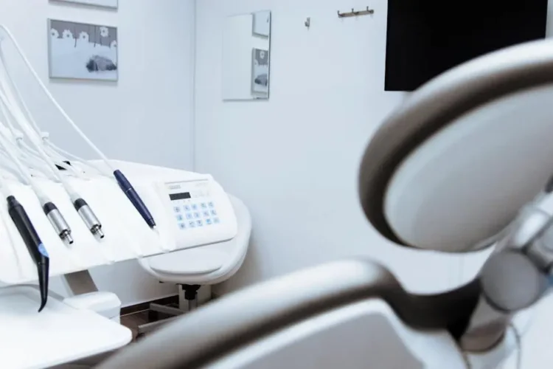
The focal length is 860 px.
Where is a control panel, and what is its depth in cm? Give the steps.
Position in the image: (199, 212)
Edge pixels: (163, 183), (231, 238)
Size in the image = √((231 − 163)² + (238 − 183)²) = 87 px
Physical size ≈ 16.7 cm
Depth = focal length × physical size / size in the image = 860 × 16.7 / 87 = 165.1 cm
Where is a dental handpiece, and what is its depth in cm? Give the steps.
Position in the image: (31, 246)
Edge pixels: (10, 195), (46, 303)
Size in the image = √((46 − 10)² + (303 − 195)²) = 114 px
Physical size ≈ 19.1 cm
Depth = focal length × physical size / size in the image = 860 × 19.1 / 114 = 144.1 cm
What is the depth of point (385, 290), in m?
1.04
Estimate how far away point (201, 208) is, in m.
1.64
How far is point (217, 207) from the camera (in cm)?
166.8
